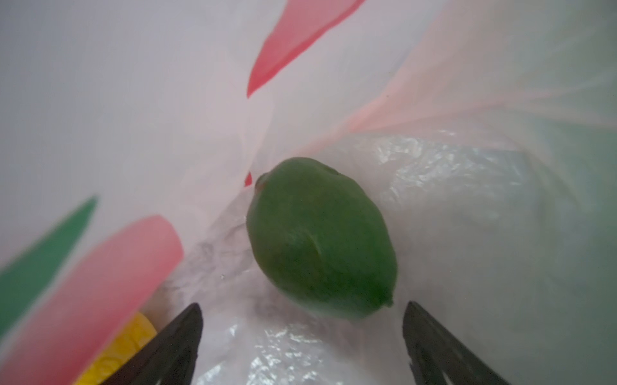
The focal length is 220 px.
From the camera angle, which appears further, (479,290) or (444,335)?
(479,290)

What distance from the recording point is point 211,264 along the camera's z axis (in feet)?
0.531

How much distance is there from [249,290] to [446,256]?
0.126 meters

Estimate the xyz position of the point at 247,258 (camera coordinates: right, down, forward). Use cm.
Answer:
(-4.1, 4.6, 15.6)

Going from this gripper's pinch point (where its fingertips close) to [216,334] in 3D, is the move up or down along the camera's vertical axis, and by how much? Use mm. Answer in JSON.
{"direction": "down", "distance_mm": 41}

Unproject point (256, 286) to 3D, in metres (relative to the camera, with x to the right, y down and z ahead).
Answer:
(-0.032, 0.062, 0.148)

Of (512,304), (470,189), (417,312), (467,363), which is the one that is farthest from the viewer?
(470,189)

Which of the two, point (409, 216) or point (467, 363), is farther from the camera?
point (409, 216)

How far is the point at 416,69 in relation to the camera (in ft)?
0.544

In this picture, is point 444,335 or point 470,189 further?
point 470,189

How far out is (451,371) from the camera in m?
0.065

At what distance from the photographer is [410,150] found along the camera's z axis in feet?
0.487

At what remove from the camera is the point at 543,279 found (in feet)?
0.367

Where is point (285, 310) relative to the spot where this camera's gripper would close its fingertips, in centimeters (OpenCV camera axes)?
(-1.1, 2.2, 4.5)

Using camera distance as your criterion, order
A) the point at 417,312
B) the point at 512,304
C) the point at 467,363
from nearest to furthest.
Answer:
1. the point at 467,363
2. the point at 417,312
3. the point at 512,304

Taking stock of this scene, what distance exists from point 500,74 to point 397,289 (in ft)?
0.501

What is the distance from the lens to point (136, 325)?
13.5cm

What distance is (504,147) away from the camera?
5.28 inches

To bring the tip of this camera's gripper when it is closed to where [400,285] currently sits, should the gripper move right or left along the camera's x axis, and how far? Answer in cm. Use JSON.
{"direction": "right", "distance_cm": 5.8}

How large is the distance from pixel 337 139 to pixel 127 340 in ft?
0.594

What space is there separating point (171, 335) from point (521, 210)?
17.9 cm

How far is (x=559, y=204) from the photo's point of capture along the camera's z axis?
0.391 ft

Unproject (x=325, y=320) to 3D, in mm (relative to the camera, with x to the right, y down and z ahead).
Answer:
(13, 74, 131)

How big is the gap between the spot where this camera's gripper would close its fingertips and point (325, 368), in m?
0.056

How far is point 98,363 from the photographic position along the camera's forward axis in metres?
0.117

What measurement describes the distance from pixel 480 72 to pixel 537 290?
132mm

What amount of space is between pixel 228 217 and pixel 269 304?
69 mm
